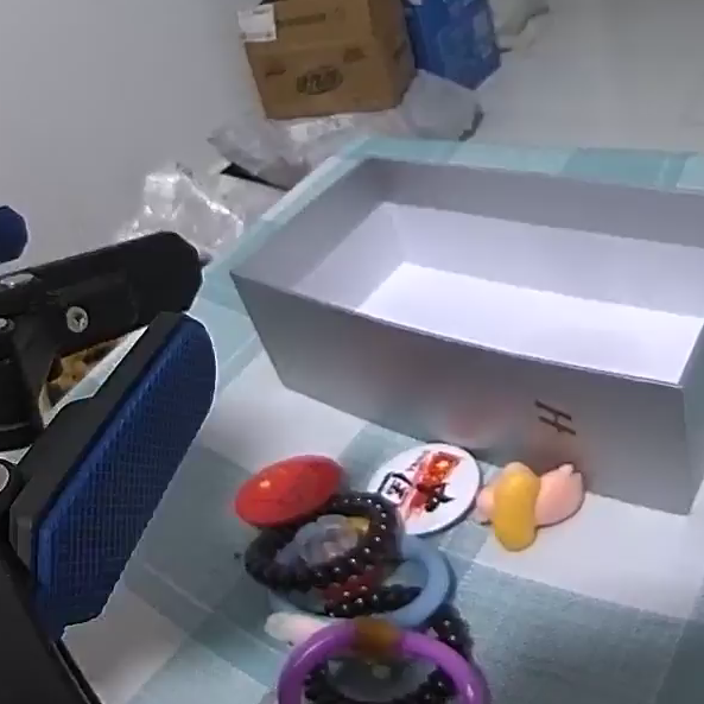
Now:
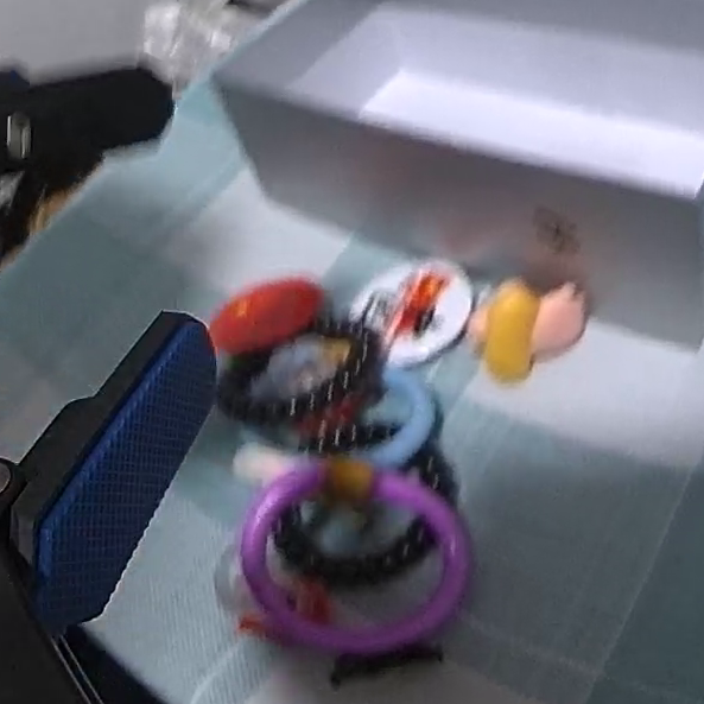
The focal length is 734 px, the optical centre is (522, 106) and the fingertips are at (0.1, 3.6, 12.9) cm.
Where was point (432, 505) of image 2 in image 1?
[450, 657]
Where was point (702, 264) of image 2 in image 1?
[687, 439]
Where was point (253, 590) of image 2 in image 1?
out of view
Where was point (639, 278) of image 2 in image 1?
[631, 454]
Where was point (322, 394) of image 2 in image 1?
[345, 564]
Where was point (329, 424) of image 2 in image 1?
[352, 590]
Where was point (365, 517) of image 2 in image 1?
[390, 668]
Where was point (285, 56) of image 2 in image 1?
[295, 254]
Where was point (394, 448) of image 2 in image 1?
[413, 609]
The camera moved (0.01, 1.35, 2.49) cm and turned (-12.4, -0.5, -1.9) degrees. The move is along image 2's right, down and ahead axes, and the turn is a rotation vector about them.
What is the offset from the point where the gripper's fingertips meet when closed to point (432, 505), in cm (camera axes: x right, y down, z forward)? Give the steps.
In image 1: (450, 657)
Lens distortion: too large to triangulate
Depth ≈ 15.6 cm
Right of the camera ≈ -2.1 cm
Down from the camera ≈ 9.5 cm
Offset = (right, down, depth) − fingertips = (-2.1, 9.5, 15.6) − (0.1, 3.6, 12.9) = (-2.2, 5.9, 2.7) cm
Between the fingers? no
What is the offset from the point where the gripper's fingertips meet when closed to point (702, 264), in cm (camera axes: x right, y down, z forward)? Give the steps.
In image 1: (687, 439)
Lens distortion: too large to triangulate
Depth ≈ 17.8 cm
Right of the camera ≈ 4.5 cm
Down from the camera ≈ 4.0 cm
Offset = (right, down, depth) − fingertips = (4.5, 4.0, 17.8) − (0.1, 3.6, 12.9) = (4.4, 0.4, 4.9) cm
Between the fingers? no
